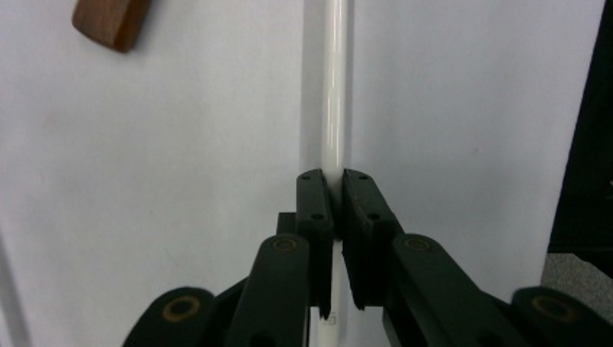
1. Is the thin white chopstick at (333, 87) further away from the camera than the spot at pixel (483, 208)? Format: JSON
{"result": false}
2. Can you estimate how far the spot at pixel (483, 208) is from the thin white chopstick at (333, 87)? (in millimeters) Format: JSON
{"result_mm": 77}
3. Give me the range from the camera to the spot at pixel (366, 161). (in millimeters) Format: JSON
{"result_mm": 114}
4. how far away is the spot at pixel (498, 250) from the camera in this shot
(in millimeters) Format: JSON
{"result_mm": 124}
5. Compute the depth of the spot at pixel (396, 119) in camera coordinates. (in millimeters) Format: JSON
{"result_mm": 110}
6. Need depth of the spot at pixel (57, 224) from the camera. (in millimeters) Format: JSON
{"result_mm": 118}
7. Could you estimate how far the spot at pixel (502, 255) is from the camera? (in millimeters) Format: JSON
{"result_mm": 124}
